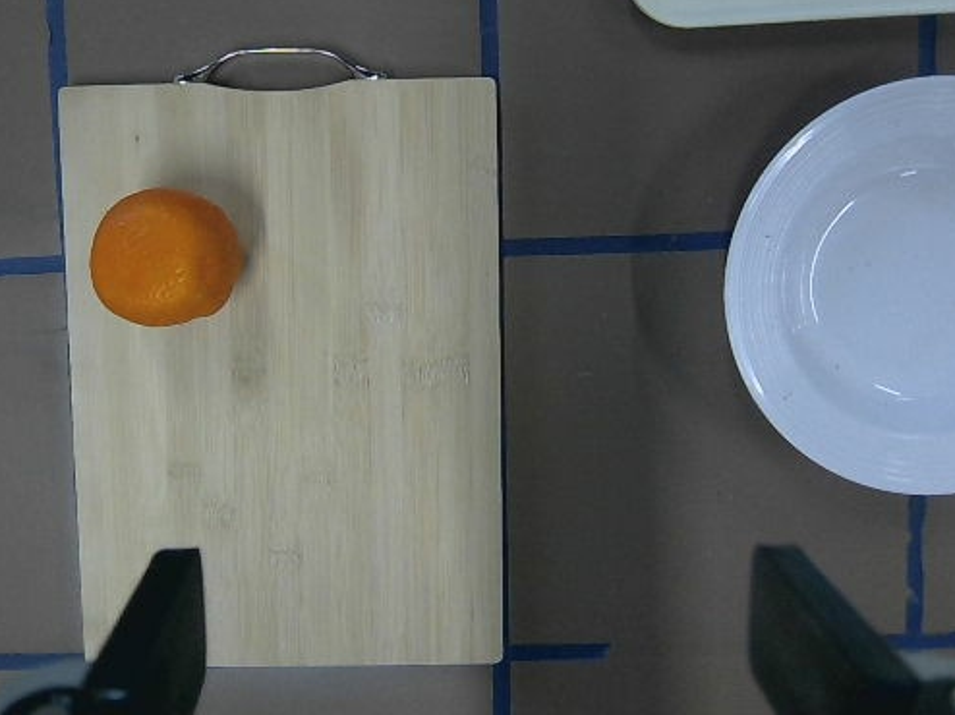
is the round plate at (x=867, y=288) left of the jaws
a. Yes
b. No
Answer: b. No
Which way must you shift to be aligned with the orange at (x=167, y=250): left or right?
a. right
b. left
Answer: b. left
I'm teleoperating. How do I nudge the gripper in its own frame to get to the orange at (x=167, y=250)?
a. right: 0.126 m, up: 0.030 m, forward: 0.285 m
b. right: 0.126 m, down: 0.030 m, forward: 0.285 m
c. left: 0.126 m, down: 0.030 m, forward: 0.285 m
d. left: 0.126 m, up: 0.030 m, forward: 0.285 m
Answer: d. left: 0.126 m, up: 0.030 m, forward: 0.285 m
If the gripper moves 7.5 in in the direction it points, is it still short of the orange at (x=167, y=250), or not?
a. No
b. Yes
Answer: b. Yes
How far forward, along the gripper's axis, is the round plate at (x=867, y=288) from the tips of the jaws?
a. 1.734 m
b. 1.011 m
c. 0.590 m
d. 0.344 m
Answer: d. 0.344 m
